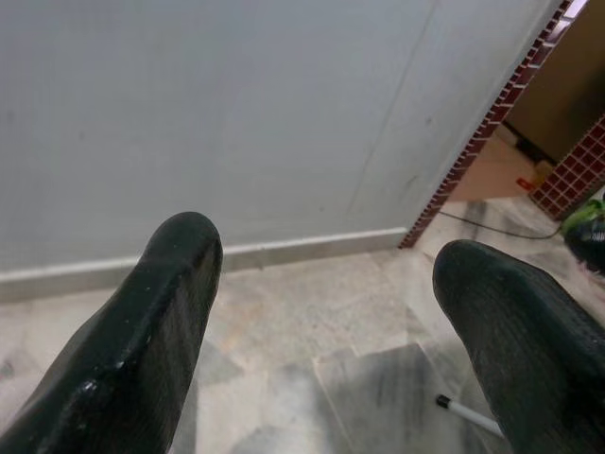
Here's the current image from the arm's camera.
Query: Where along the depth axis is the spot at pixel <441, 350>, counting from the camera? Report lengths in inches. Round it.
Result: Maybe 41 in.
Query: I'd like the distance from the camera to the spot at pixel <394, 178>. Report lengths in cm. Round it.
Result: It's 105 cm away.
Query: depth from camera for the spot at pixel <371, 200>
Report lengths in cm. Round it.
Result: About 108 cm from the camera.
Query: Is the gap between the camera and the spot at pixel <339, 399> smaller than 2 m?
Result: Yes.
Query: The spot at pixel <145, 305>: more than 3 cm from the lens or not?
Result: Yes.
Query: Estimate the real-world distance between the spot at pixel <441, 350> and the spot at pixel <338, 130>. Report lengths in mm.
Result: It's about 661 mm.
